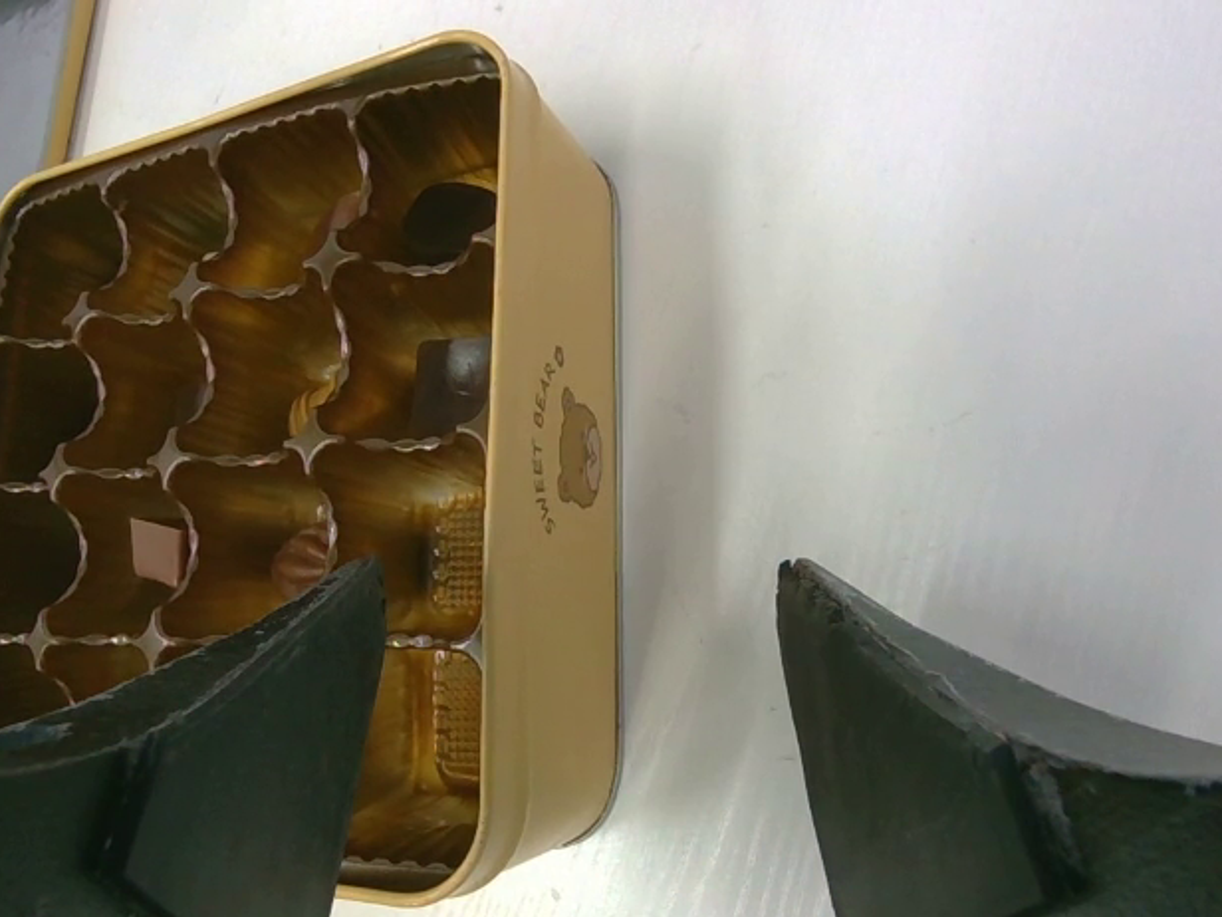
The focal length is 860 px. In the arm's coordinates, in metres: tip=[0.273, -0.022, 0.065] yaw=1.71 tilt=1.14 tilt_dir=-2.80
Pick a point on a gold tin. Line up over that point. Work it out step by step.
Gold tin: pixel (272, 278)
Spot straight below the gripper: (690, 600)
Error right in the image ≈ -0.111 m
Error up in the image ≈ 0.091 m
Image right, in the arm's axes = (cos(yaw), sin(yaw)) = (cos(1.71), sin(1.71)) = (-0.139, 0.990)
Image up, in the arm's axes = (-sin(yaw), cos(yaw)) = (-0.990, -0.139)
Move = error right × image right + error up × image up = -0.111 × (-0.139, 0.990) + 0.091 × (-0.990, -0.139) = (-0.075, -0.123) m
Goal = tip + move = (0.273, -0.022) + (-0.075, -0.123) = (0.198, -0.145) m
Length of the move = √((-0.075)² + (-0.123)²) = 0.144 m
Lined up before the move (within 0.02 m)? 0.144 ≥ 0.02, so no
